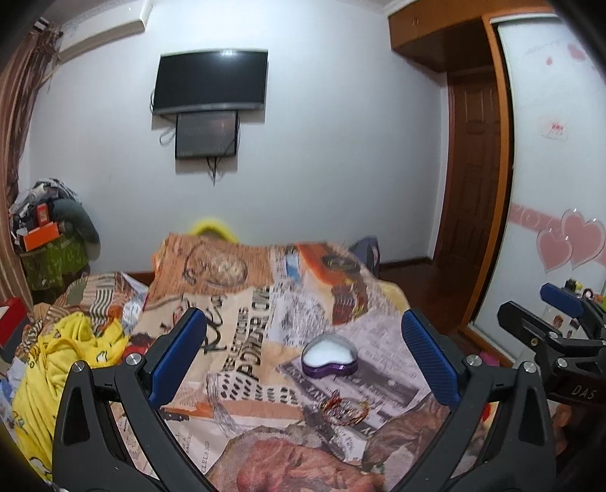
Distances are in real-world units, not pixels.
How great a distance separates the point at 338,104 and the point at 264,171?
2.446ft

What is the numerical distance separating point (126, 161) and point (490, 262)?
2.31 meters

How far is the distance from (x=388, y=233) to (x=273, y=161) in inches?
45.92

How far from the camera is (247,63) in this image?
3.725ft

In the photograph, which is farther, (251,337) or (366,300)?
(366,300)

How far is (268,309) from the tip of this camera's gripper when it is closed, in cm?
41.1

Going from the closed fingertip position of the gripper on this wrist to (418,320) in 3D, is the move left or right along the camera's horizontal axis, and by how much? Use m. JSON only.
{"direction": "right", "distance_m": 0.054}

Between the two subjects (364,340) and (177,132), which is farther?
(177,132)

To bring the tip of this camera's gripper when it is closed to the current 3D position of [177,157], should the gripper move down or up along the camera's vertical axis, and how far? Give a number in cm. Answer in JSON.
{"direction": "up", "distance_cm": 57.0}

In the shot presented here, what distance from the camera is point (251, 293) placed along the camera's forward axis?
1.811 feet

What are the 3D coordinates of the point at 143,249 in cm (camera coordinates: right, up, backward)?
(-113.7, -3.9, -137.1)

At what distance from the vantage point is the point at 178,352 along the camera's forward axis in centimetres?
7.9

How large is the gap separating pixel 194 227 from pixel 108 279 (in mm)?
736

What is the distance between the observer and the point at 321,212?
5.622ft

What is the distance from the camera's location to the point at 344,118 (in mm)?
1525

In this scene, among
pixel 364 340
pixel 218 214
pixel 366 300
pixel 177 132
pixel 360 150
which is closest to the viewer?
pixel 364 340

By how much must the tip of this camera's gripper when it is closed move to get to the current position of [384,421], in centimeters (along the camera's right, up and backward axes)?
(11.6, -22.0, -11.6)

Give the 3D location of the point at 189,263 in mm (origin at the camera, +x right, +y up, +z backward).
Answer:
(-375, -64, -697)

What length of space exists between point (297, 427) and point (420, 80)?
2486 mm

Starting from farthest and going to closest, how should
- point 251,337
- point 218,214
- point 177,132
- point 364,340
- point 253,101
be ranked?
1. point 218,214
2. point 253,101
3. point 177,132
4. point 364,340
5. point 251,337

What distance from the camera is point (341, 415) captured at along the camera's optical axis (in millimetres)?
273

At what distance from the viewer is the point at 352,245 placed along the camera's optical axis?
180.0cm

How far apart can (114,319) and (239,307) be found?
18.30 inches

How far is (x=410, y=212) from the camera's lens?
6.538ft

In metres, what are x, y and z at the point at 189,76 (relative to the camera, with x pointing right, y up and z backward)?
(-0.720, 1.054, -1.049)

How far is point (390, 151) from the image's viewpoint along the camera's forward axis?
5.659 ft
